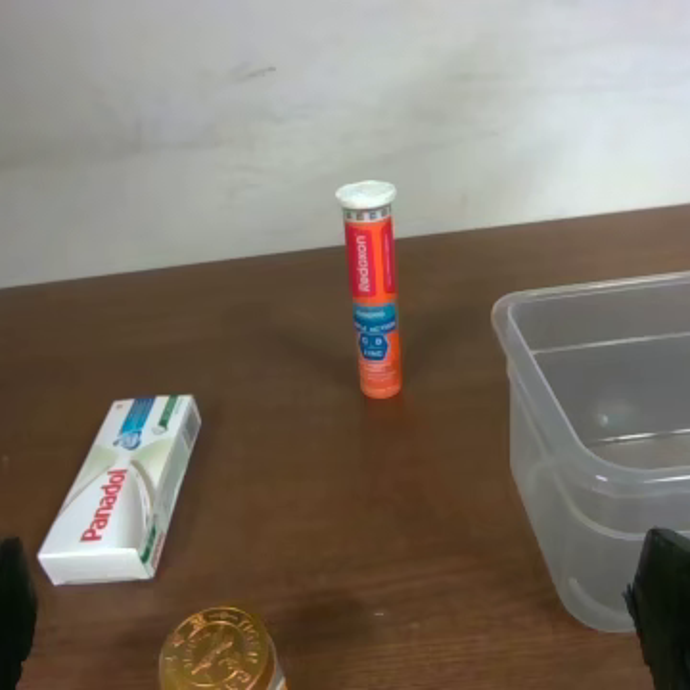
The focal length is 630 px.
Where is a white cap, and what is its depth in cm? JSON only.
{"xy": [368, 194], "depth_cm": 33.9}
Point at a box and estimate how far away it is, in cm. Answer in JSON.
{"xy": [104, 539], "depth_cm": 29.4}
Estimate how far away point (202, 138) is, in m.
0.564
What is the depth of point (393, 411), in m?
0.396
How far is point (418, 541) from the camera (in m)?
0.307
